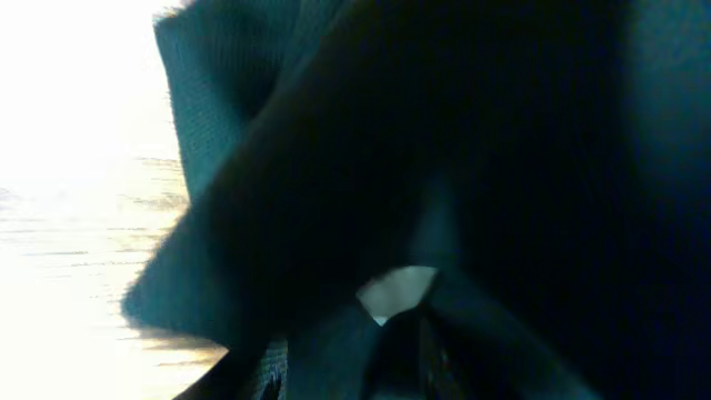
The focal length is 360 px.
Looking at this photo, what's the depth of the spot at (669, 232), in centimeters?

10.3 cm

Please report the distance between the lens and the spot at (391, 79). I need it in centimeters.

8.6 cm

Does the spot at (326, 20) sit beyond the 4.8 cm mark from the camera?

yes

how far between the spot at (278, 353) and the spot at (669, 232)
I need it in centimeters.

11.3 cm

